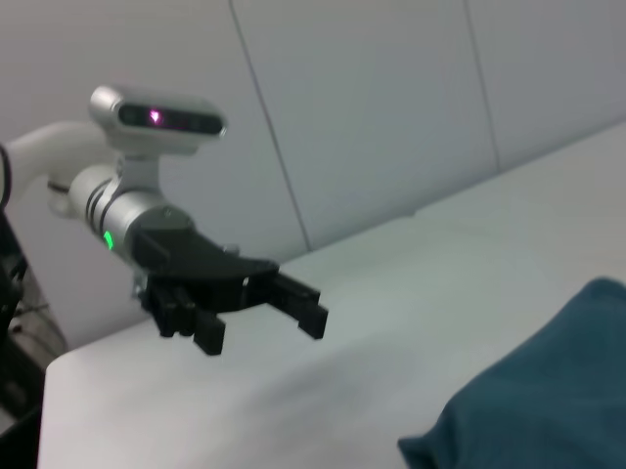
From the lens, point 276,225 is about ninety-eight centimetres away.
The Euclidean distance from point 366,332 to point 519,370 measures nineteen centimetres.
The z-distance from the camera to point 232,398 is fifty-eight centimetres.
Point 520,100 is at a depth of one hundred six centimetres.
